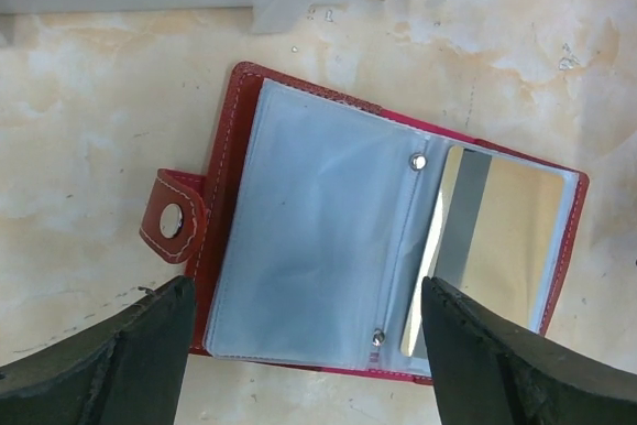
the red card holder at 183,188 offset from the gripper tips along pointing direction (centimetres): 1.1
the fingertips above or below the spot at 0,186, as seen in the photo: below
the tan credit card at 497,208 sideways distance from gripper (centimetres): right 7.8
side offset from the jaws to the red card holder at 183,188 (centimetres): left 3.4
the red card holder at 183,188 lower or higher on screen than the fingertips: higher
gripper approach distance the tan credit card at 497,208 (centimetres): 4.9
